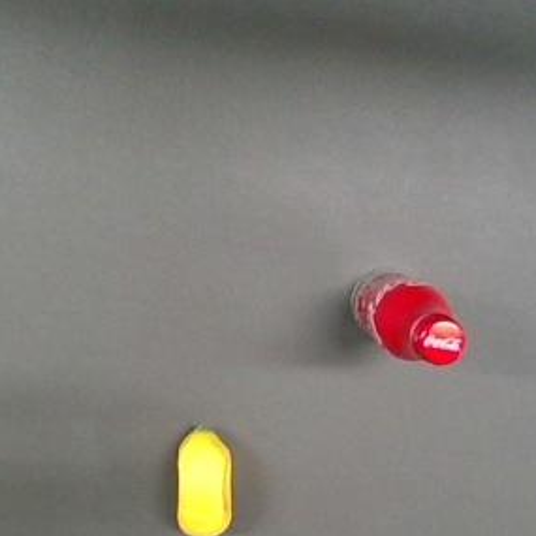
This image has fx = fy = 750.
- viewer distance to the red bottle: 0.458 m
